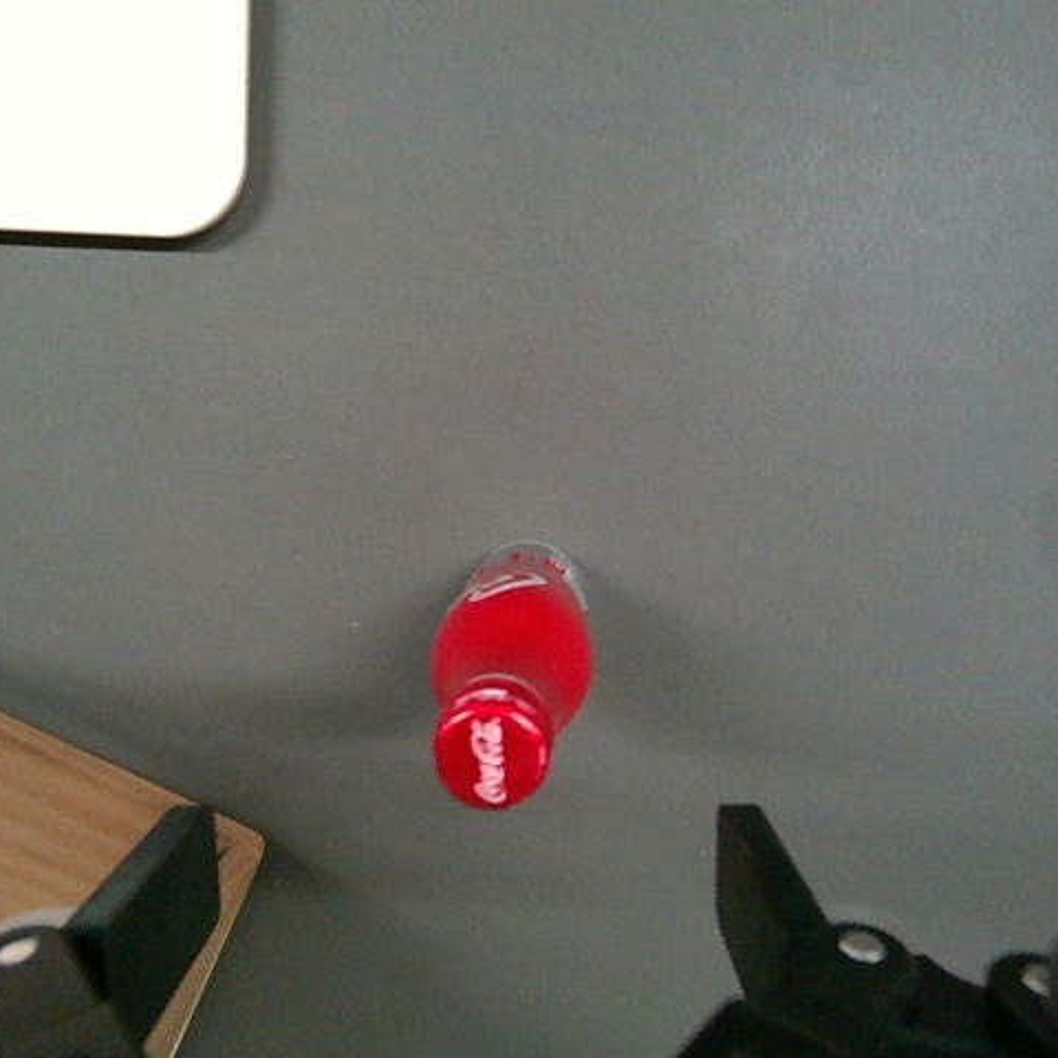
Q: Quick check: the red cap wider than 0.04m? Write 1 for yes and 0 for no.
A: 0
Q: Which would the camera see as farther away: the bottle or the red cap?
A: The bottle
